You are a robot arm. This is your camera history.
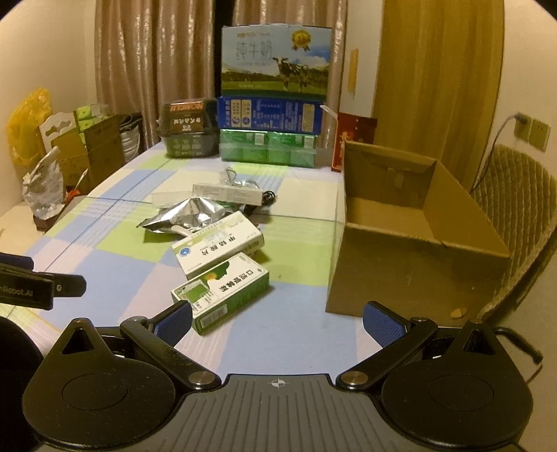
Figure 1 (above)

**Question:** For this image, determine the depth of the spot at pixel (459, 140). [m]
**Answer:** approximately 0.732 m

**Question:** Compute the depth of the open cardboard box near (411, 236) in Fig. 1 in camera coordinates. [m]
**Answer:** approximately 0.226 m

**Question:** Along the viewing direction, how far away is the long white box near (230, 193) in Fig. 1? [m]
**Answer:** approximately 0.438 m

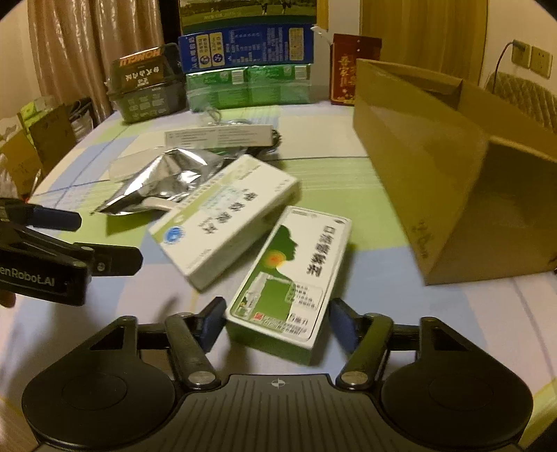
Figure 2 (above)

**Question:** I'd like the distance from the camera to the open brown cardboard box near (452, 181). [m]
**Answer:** approximately 0.138 m

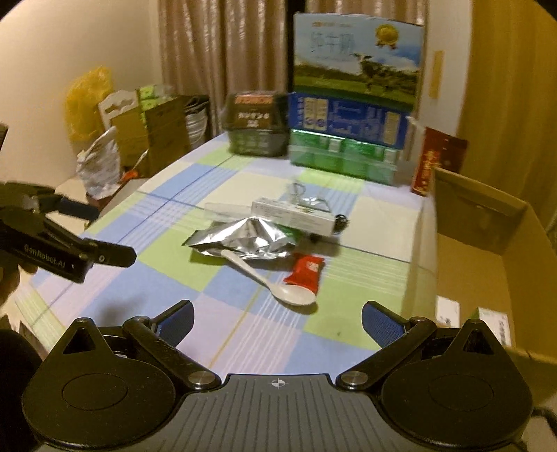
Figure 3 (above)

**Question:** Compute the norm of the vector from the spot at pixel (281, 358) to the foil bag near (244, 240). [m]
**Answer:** approximately 0.182 m

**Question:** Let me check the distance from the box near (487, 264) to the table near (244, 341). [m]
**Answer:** approximately 0.439 m

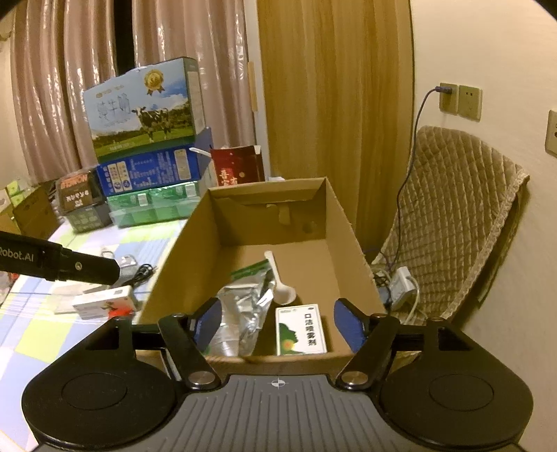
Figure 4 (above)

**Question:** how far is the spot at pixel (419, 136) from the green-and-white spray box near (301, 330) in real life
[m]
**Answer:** approximately 0.669 m

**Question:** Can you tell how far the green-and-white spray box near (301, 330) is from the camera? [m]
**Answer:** approximately 0.295 m

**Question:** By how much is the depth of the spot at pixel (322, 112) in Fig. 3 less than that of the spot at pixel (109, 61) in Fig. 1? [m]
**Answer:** 0.764 m

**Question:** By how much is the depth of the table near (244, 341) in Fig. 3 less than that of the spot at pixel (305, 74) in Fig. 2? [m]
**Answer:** 0.171 m

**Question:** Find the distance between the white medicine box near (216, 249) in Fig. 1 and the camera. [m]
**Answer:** approximately 0.348 m

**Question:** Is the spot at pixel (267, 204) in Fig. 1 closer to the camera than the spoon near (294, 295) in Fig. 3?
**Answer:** no

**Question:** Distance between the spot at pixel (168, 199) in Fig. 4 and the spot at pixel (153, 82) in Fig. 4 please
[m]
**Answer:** approximately 0.280 m

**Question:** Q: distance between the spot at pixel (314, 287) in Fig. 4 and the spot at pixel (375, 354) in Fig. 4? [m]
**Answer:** approximately 0.338 m

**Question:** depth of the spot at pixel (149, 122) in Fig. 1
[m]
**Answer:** approximately 1.516 m

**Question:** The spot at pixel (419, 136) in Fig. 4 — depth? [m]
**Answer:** approximately 0.646 m

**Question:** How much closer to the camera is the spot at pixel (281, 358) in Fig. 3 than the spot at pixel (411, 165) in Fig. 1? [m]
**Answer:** 0.210 m

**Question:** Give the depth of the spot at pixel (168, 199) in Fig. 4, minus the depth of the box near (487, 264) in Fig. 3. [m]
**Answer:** 0.219 m

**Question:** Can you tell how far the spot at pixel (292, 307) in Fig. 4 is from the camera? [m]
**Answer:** approximately 0.326 m

